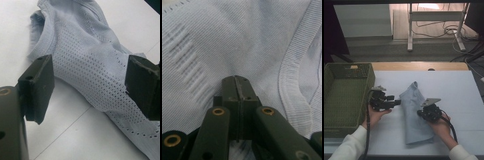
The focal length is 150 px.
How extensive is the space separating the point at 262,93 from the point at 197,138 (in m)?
0.079

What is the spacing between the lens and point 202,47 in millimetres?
89

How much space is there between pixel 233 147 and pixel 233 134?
13 millimetres

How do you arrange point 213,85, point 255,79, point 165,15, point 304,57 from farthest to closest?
point 304,57 → point 255,79 → point 213,85 → point 165,15

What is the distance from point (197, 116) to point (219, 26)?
6.0cm

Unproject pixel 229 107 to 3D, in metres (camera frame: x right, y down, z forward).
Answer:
(-0.007, 0.015, 0.079)

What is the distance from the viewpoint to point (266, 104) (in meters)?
0.116

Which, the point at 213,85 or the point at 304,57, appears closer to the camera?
the point at 213,85

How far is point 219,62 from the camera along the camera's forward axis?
102mm

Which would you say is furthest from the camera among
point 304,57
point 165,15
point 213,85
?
point 304,57

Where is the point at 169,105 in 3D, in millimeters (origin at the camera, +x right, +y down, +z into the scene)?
(-44, 15, 82)

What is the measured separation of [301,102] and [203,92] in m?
0.071

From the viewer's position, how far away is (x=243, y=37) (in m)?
0.110

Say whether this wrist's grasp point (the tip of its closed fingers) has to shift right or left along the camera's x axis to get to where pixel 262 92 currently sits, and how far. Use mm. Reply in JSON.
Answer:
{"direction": "right", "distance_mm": 24}

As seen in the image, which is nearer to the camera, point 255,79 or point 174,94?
point 174,94

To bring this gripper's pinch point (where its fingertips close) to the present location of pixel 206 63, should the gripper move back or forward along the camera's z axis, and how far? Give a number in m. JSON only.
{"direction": "back", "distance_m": 0.019}

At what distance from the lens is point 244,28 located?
107mm

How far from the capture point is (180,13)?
3.27 inches

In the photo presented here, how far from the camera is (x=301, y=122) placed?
0.104 metres

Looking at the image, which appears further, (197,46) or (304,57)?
(304,57)

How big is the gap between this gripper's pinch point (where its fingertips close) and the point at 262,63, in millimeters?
36

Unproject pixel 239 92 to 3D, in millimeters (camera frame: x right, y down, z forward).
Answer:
(-2, 7, 88)

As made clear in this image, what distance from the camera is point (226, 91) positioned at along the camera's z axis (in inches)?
3.46

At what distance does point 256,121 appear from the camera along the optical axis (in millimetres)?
71

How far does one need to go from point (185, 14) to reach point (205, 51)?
2.5 centimetres

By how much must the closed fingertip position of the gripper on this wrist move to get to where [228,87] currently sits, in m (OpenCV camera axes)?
(-0.001, -0.001, -0.020)
